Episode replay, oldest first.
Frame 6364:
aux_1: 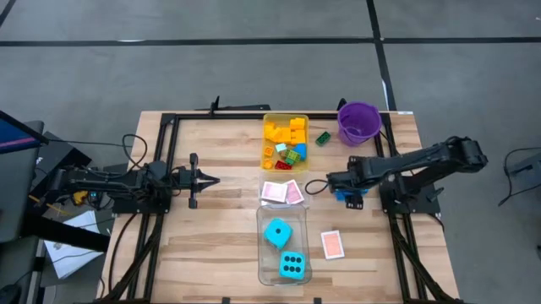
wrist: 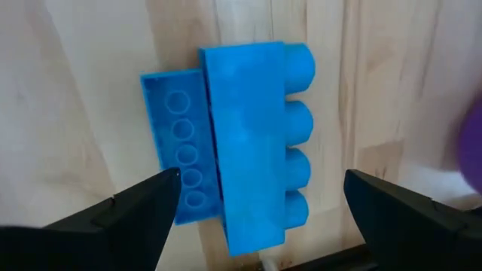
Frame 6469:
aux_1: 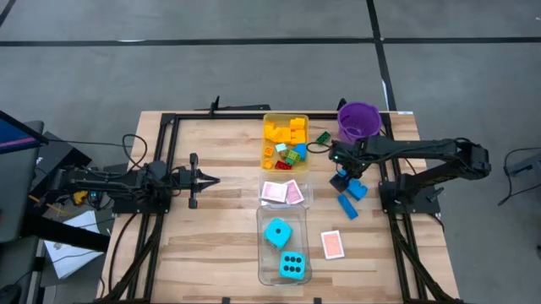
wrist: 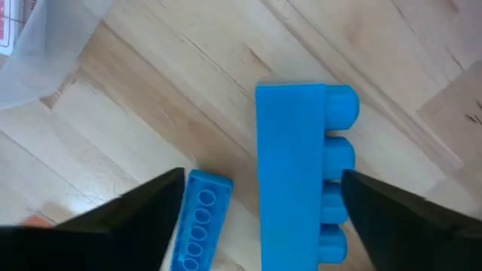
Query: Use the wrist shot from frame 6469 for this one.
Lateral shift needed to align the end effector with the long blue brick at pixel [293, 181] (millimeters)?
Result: Right: 20 mm
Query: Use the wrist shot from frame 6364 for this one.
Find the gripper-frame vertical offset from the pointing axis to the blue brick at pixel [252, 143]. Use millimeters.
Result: Up: 7 mm
